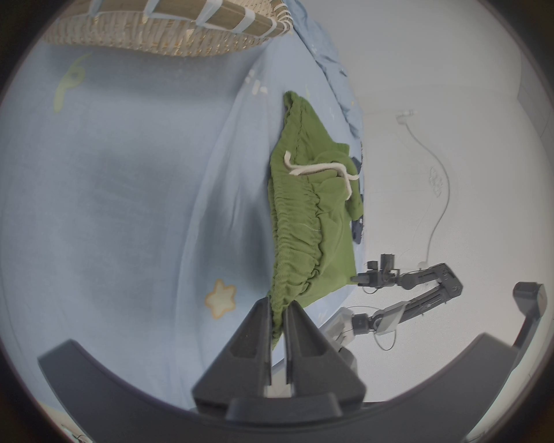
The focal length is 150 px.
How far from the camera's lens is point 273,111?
0.182 metres

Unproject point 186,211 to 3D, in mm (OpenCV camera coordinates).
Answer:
(-68, -8, 102)

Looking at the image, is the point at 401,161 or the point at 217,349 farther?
the point at 401,161

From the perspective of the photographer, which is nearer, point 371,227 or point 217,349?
point 217,349

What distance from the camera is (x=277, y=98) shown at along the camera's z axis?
0.620 feet

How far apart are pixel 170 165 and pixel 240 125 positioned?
8.7cm

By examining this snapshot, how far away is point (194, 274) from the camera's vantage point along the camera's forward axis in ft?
0.343

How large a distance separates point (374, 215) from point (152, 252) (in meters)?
1.170

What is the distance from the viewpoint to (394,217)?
86.4 cm

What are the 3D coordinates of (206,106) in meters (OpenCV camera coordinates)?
(-0.063, -0.104, 0.106)

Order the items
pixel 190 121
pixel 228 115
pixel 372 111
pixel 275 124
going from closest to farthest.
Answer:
pixel 190 121, pixel 228 115, pixel 275 124, pixel 372 111

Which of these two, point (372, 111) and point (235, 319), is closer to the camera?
point (235, 319)

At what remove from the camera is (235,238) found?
0.138 metres

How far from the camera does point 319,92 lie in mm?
361

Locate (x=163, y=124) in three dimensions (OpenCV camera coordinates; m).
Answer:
(-0.084, -0.071, 0.081)

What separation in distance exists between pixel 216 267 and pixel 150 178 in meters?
0.087

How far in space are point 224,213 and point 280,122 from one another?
16.2cm

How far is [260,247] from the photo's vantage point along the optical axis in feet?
0.545

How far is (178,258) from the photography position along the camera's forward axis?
9.5 cm

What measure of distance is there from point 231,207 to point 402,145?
1.396 metres

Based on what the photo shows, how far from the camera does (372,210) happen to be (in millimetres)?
969

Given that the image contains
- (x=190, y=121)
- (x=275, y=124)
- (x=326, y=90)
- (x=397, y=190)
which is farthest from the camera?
(x=397, y=190)

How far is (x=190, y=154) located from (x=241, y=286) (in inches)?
5.10
